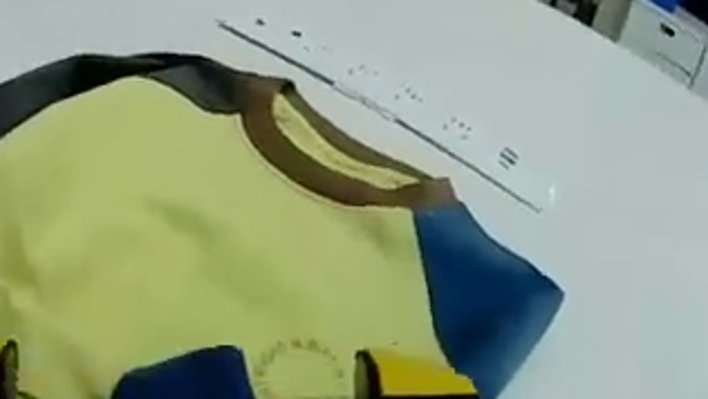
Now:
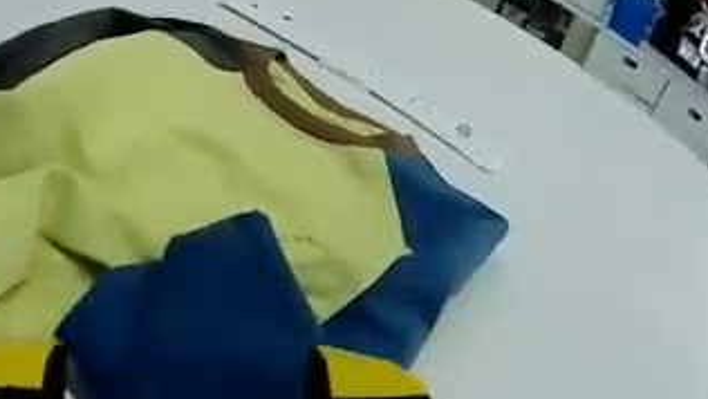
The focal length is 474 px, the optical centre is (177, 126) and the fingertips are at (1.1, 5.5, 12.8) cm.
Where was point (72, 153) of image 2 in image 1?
[15, 261]
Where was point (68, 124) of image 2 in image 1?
[9, 225]
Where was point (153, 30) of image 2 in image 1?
[133, 74]
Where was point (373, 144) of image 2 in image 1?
[398, 201]
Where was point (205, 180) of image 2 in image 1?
[182, 274]
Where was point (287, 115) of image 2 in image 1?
[293, 170]
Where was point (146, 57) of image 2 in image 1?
[124, 108]
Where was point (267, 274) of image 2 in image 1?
out of view
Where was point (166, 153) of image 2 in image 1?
[139, 239]
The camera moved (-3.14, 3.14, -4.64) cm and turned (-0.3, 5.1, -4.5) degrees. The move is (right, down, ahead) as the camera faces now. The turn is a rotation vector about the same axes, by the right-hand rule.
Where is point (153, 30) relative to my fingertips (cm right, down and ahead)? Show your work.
In image 1: (133, 74)
Lens distortion: small
Corrected for the turn = (133, 74) rotated by (0.3, -5.1, 4.5) degrees = (94, 66)
Shift in x = 94 - 153 = -59 px
Pixels from centre = 94 - 177 = -83 px
Depth = (focal length * move right - pixels from centre * move ahead) / shift = (474 * (-3.14) - (-83) * (-4.64)) / (-59) = (-1488.36 - 385.12) / (-59) = -1873.48 / (-59) = 31.8 cm
Right of the camera = (x - centre x) * depth / focal length = (153 - 177) * 31.8 / 474 = -1.6 cm
Down from the camera = (y - centre y) * depth / focal length = (30 - 126) * 31.8 / 474 = -6.4 cm
From the fingertips = (right, down, depth) - fingertips = (-1.6, -6.4, 31.8) - (1.1, 5.5, 12.8) = (-2.7, -11.9, 19.0) cm
Would the fingertips close on that exact spot? no
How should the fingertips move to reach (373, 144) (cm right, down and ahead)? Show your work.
In image 1: (398, 201)
Lens distortion: too large to triangulate
Depth by eye ≈ 27.0 cm
Right of the camera ≈ 11.9 cm
Down from the camera ≈ 1.1 cm
From the fingertips = (right, down, depth) - fingertips = (11.9, 1.1, 27.0) - (1.1, 5.5, 12.8) = (10.8, -4.4, 14.2) cm
Would the fingertips close on that exact spot? no
